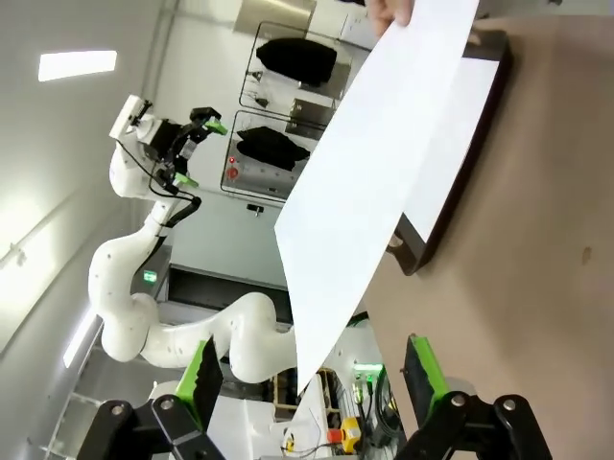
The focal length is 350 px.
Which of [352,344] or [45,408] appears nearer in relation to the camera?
[352,344]

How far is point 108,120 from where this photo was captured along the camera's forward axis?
9.420 ft

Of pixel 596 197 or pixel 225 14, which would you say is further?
pixel 225 14

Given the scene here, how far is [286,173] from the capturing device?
4495mm

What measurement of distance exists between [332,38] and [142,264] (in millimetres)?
3712

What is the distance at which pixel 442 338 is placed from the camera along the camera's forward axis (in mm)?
429

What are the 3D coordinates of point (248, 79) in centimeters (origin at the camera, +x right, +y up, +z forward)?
(-71.8, 193.8, 377.5)

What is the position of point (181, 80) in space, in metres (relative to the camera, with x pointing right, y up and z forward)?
(-1.563, 1.985, 3.733)

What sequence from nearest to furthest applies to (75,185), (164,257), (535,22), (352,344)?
(535,22) → (352,344) → (75,185) → (164,257)

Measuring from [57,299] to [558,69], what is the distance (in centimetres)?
337.9

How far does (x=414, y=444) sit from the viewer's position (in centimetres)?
7.4

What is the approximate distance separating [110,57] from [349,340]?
3.16 meters

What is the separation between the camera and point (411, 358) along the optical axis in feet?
0.40

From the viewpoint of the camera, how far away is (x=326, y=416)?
1.06 metres

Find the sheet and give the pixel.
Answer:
(374,172)

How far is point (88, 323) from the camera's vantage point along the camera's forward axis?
9.908 feet

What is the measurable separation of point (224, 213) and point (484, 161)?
4.46 metres

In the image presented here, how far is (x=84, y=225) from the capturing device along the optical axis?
9.418 ft
